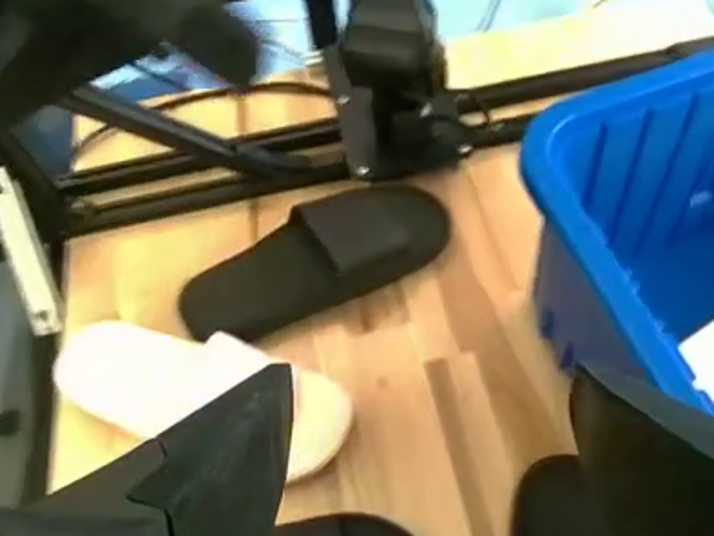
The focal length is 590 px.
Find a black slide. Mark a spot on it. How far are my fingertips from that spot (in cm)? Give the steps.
Where the fingertips would meet: pixel (438, 387), depth ≈ 10.9 cm
Black slide: pixel (357, 238), depth ≈ 51.3 cm
Forward = object depth - fingertip depth = 51.3 - 10.9 = 40.4 cm
Right of the fingertips ≈ -3.1 cm
Down from the fingertips ≈ -6.1 cm
Distance = sqrt(forward^2 + right^2 + down^2) = sqrt(40.4^2 + (-3.1)^2 + (-6.1)^2) = 41.0 cm
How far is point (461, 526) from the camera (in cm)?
43.2
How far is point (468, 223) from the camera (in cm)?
57.6
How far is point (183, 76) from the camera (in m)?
0.708
